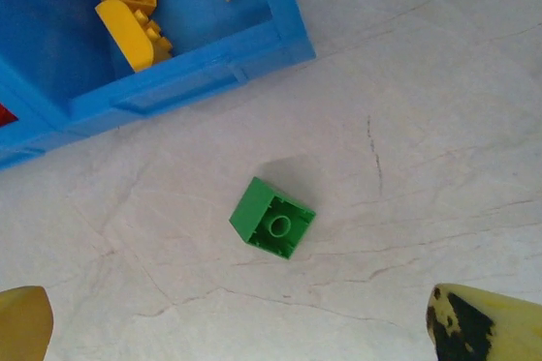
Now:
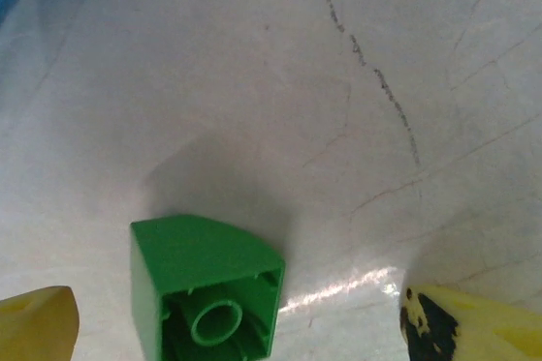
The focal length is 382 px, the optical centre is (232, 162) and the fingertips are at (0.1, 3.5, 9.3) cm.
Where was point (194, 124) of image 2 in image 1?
[298, 149]
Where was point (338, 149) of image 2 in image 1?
[352, 179]
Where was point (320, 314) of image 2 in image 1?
[316, 252]
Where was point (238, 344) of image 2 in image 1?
[279, 245]
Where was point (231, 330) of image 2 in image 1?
[282, 234]
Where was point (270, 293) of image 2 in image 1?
[303, 225]
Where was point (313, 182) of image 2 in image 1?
[337, 189]
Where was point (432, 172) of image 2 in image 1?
[385, 199]
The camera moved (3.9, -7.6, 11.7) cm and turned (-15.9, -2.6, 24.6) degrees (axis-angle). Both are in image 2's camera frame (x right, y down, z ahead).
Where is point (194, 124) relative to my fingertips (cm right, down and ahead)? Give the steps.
In image 1: (298, 149)
Lens distortion: small
With the camera's turn undone = (298, 149) rotated by (15.9, 2.6, -24.6) degrees = (284, 9)
Parallax in y = 9 − 124 = -115 px
Pixels from centre = 9 − 162 = -153 px
Depth = (focal length × move down − pixels from centre × move ahead) ÷ parallax = (382 × (-7.6) − (-153) × 11.7) ÷ (-115) = (-2903.2 − (-1790.1)) ÷ (-115) = -1113.1 ÷ (-115) = 9.7 cm
Right of the camera = (x − centre x) × depth ÷ focal length = (194 − 232) × 9.7 ÷ 382 = -1.0 cm
Down from the camera = (y − centre y) × depth ÷ focal length = (124 − 162) × 9.7 ÷ 382 = -1.0 cm
From the fingertips = (right, down, depth) − fingertips = (-1.0, -1.0, 9.7) − (0.1, 3.5, 9.3) = (-1.1, -4.5, 0.4) cm
Is that point where the fingertips would close? no
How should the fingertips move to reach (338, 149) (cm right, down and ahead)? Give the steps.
In image 1: (352, 179)
Lens distortion: small
With the camera's turn undone = (352, 179) rotated by (15.9, 2.6, -24.6) degrees = (349, 14)
Parallax in y = 14 − 149 = -135 px
Pixels from centre = 14 − 162 = -148 px
Depth = (focal length × move down − pixels from centre × move ahead) ÷ parallax = (382 × (-7.6) − (-148) × 11.7) ÷ (-135) = (-2903.2 − (-1731.6)) ÷ (-135) = -1171.6 ÷ (-135) = 8.7 cm
Right of the camera = (x − centre x) × depth ÷ focal length = (338 − 232) × 8.7 ÷ 382 = 2.4 cm
Down from the camera = (y − centre y) × depth ÷ focal length = (149 − 162) × 8.7 ÷ 382 = -0.3 cm
From the fingertips = (right, down, depth) − fingertips = (2.4, -0.3, 8.7) − (0.1, 3.5, 9.3) = (2.3, -3.8, -0.6) cm
Is that point where the fingertips would close? no
